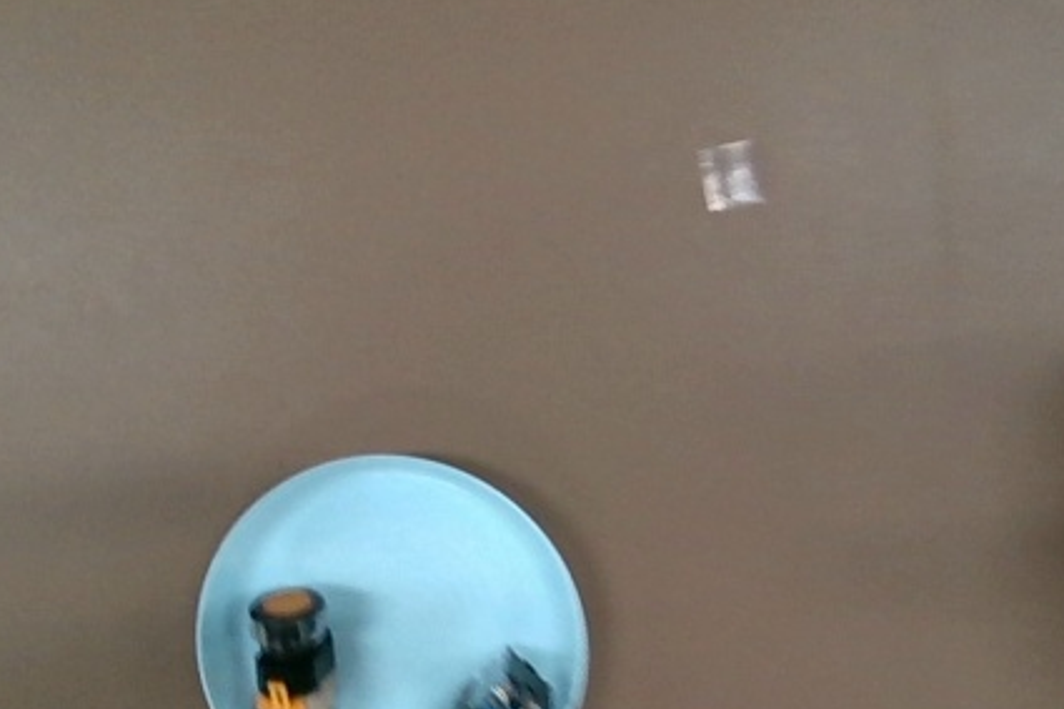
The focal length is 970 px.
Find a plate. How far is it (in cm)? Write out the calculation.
Pixel: (434, 569)
Endpoints: (196, 646), (587, 646)
Size in the image = 587 - 196 = 391 px
Real size: about 18.6 cm
Distance from the camera = focal length * real size / size in the image = 970 * 18.6 / 391 = 46.1 cm
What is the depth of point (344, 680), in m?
0.472
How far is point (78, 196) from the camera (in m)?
0.455
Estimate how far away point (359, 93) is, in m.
0.445
